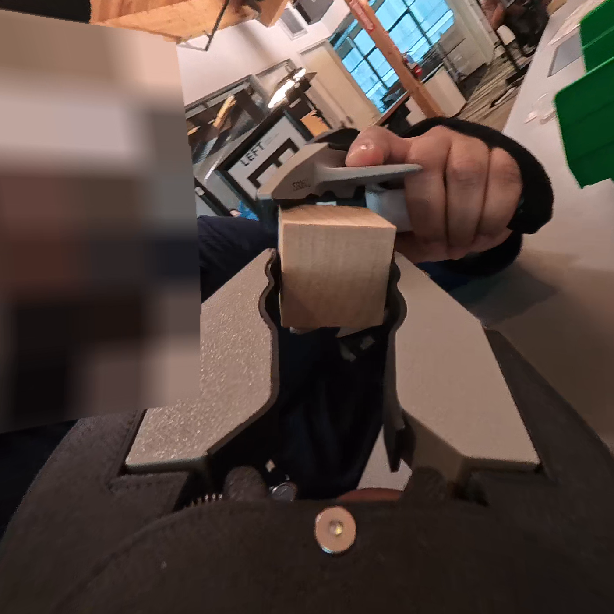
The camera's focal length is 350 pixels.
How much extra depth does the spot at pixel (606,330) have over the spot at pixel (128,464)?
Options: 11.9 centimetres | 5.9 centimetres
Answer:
11.9 centimetres
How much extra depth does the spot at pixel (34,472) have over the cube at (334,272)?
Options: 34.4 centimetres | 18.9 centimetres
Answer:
18.9 centimetres
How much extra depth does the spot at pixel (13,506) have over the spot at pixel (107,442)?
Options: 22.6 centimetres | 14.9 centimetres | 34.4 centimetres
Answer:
22.6 centimetres
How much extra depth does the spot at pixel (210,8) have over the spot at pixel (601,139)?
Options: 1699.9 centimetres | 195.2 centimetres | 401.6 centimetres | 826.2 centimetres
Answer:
401.6 centimetres
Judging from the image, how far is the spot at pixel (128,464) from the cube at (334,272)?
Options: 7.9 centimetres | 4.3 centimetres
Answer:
7.9 centimetres
